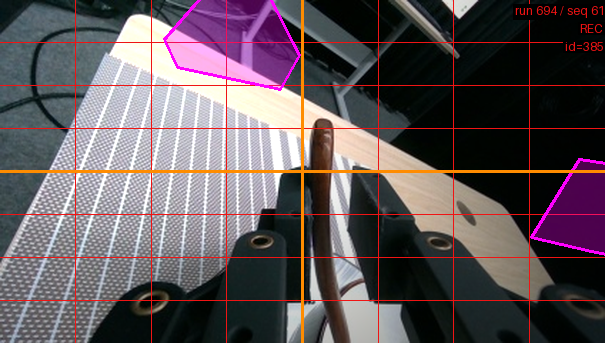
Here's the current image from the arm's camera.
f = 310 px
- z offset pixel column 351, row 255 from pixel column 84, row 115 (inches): 3.2
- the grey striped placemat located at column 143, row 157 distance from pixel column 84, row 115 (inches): 1.8
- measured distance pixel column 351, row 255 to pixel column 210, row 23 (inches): 73.6
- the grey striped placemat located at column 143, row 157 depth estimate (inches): 8.4
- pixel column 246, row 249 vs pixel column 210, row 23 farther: pixel column 210, row 23
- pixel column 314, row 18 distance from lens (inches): 74.1
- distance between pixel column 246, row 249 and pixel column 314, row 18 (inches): 80.9
